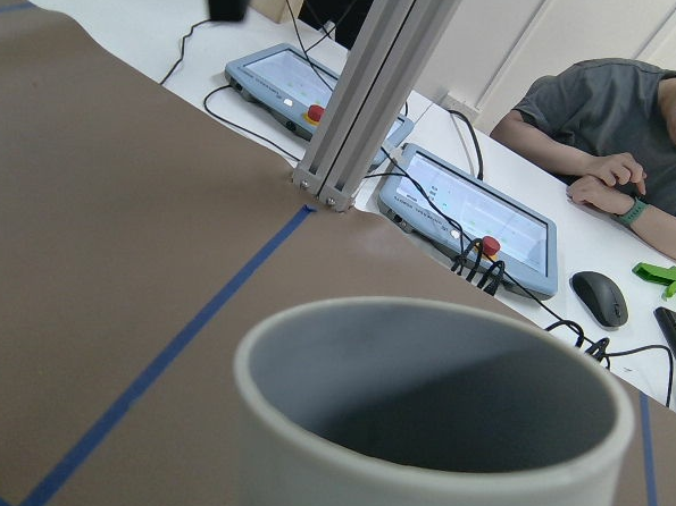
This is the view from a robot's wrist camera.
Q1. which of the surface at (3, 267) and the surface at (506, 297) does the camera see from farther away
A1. Measured from the camera, the farther of the surface at (3, 267) and the surface at (506, 297) is the surface at (506, 297).

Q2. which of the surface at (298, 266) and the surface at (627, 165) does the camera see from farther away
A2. Measured from the camera, the farther of the surface at (298, 266) and the surface at (627, 165) is the surface at (627, 165).

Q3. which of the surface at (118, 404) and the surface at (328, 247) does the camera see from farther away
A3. Measured from the camera, the farther of the surface at (118, 404) and the surface at (328, 247) is the surface at (328, 247).

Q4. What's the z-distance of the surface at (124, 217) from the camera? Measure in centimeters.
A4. Seen from the camera, the surface at (124, 217) lies at a depth of 43.5 cm.

